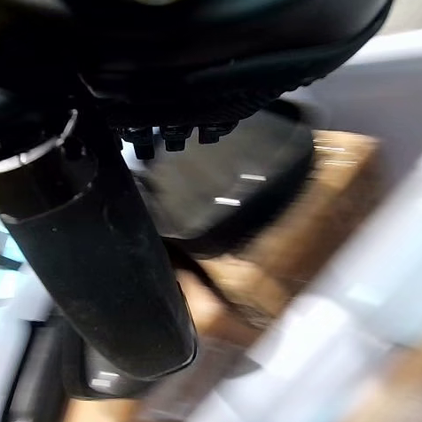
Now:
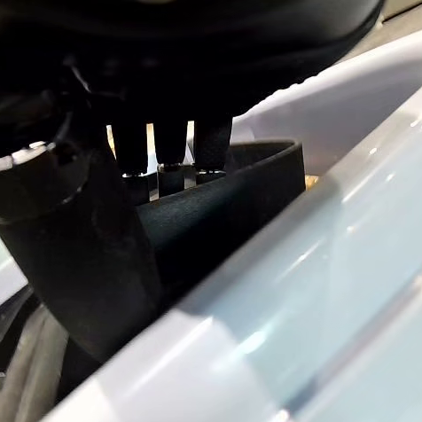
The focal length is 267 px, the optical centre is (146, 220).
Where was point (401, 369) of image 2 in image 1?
out of view
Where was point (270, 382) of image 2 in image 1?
out of view
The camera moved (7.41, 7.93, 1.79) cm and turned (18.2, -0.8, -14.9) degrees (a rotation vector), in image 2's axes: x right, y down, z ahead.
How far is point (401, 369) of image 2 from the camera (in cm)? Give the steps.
Same point in image 1: out of view, so can't triangulate
Depth ≈ 6.2 cm
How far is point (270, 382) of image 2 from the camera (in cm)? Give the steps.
Same point in image 1: out of view, so can't triangulate
Depth ≈ 5.8 cm
